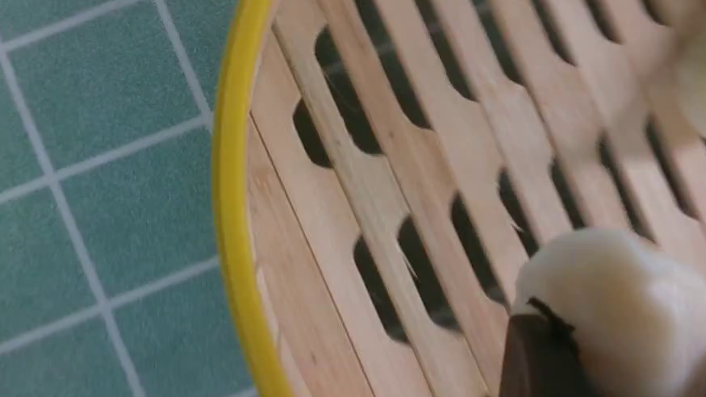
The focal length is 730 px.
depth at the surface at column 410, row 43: 21 centimeters.
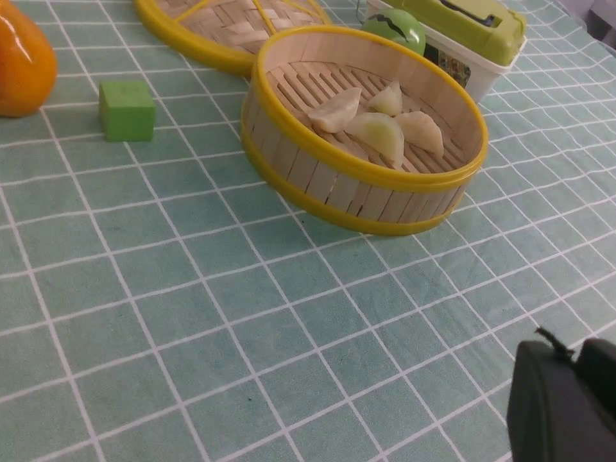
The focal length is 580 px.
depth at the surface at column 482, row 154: 51 centimeters.
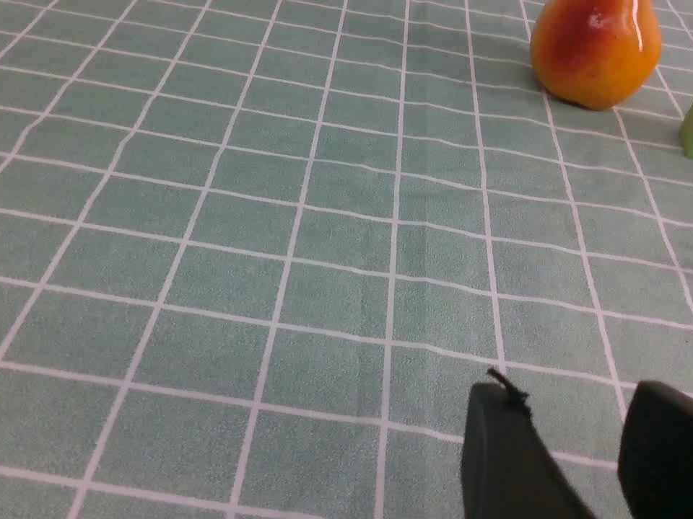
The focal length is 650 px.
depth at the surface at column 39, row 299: 26 centimeters.
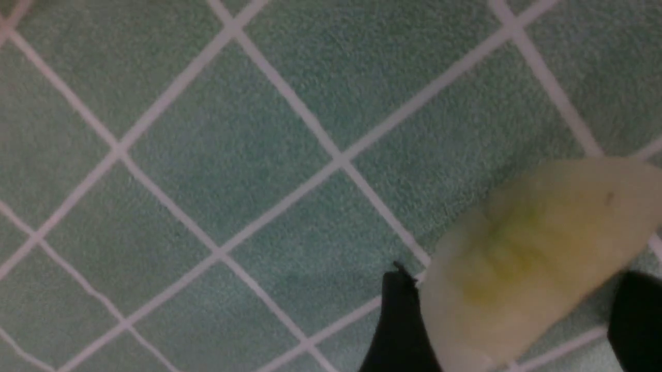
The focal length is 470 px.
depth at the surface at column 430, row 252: 13 centimeters.
